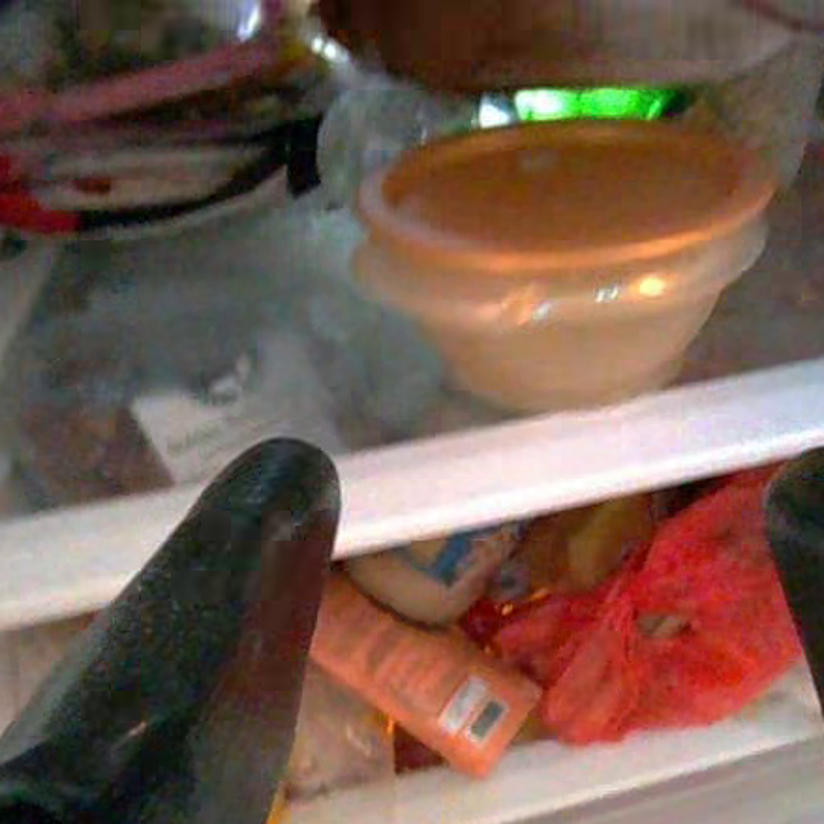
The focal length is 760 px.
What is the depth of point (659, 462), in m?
0.231
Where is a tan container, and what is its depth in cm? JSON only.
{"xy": [562, 254], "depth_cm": 21.6}
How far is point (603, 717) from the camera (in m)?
0.387
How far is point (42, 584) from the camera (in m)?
0.209
